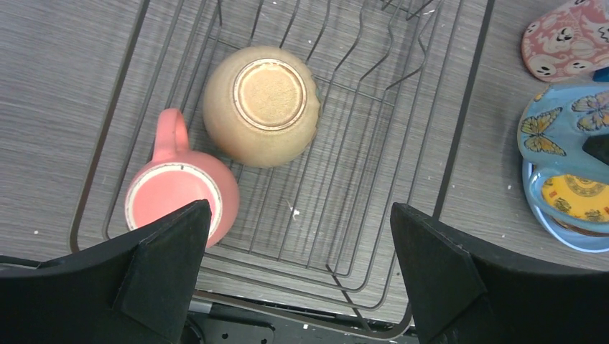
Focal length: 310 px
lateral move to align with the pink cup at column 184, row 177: 7 cm left
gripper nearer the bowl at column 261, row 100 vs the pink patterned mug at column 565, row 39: the bowl
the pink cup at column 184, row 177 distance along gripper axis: 4 cm
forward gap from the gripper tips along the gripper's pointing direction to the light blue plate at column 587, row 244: 9 cm
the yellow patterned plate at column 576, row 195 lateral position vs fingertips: 35 cm right
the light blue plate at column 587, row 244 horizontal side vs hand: right
